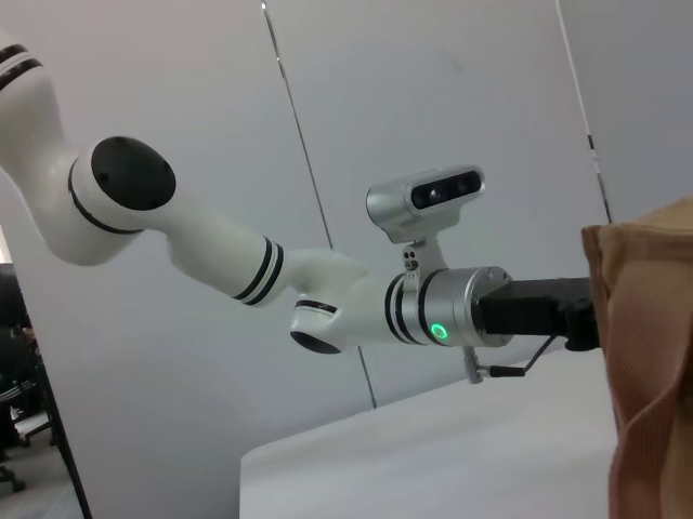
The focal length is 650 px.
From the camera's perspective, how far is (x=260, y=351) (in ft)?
2.87

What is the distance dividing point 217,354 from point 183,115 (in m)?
0.32

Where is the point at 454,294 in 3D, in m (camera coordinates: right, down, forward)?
(0.076, 0.026, 0.496)

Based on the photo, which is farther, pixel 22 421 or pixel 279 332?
pixel 22 421

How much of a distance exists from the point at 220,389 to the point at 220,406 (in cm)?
2.1

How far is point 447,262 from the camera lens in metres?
0.93

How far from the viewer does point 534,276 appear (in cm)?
95.1

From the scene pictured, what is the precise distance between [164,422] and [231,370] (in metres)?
0.11

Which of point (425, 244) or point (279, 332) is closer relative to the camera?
point (425, 244)

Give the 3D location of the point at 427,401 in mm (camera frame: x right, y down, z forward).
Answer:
(95, 183, 854)

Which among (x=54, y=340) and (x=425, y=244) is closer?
(x=425, y=244)

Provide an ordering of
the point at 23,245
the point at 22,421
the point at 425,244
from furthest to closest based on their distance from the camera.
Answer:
1. the point at 22,421
2. the point at 23,245
3. the point at 425,244

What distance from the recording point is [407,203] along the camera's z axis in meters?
0.49

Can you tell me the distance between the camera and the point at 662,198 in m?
0.85

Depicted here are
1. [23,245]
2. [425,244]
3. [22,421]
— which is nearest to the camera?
[425,244]

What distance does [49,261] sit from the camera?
2.707 feet

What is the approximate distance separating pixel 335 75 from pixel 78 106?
0.33m

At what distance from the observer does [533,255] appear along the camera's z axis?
3.115 ft

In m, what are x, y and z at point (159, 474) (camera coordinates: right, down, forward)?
(-0.250, 0.275, 0.852)

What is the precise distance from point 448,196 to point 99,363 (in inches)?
21.50

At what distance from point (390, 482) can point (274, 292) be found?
216 mm

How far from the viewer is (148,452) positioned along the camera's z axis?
33.45 inches

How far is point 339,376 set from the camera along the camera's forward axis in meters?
0.89
